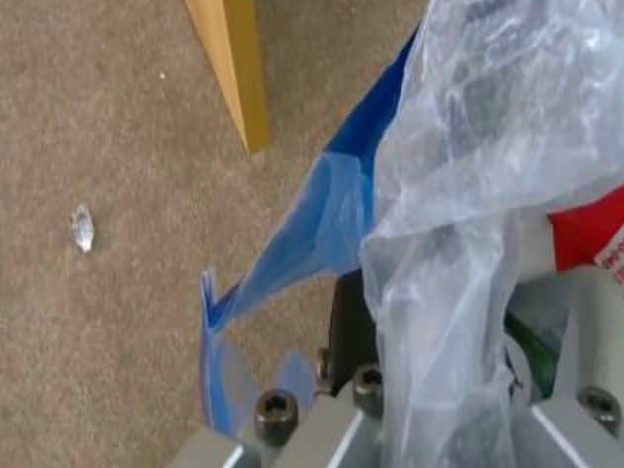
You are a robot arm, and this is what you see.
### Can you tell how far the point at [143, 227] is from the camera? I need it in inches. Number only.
19.5

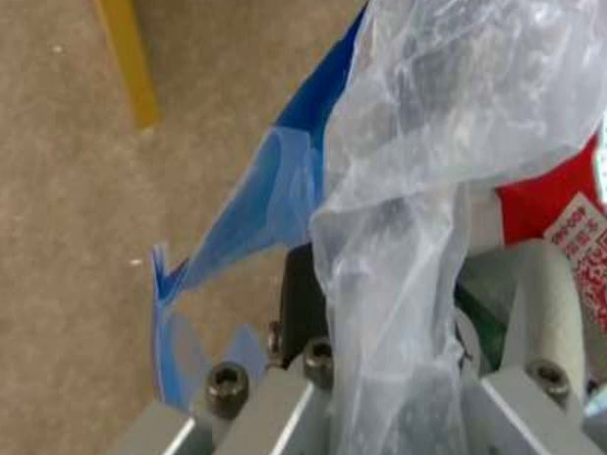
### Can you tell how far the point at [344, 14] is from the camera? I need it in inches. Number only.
23.9

